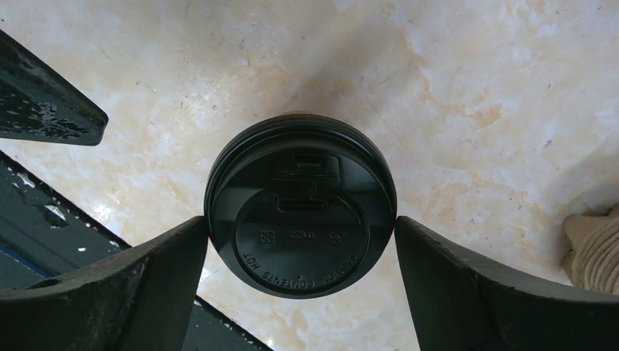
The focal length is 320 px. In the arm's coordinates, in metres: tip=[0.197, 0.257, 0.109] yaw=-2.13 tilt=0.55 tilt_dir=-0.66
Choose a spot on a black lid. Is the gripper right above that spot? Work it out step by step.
Black lid: at (299, 201)
Where the gripper would land: (301, 221)
Offset right in the image ≈ -0.001 m
Offset up in the image ≈ 0.016 m
Image right, in the arm's axes = (cos(yaw), sin(yaw)) = (cos(-2.13), sin(-2.13)) = (-0.531, -0.848)
Image up, in the arm's axes = (-sin(yaw), cos(yaw)) = (0.848, -0.531)
Move = offset right * image right + offset up * image up = -0.001 * (-0.531, -0.848) + 0.016 * (0.848, -0.531) = (0.014, -0.008) m
Target = tip + move = (0.197, 0.257) + (0.014, -0.008) = (0.211, 0.249) m
Length of the move = sqrt(0.014^2 + (-0.008)^2) = 0.016 m
Lined up (within 0.02 m)? 0.016 < 0.02, so yes
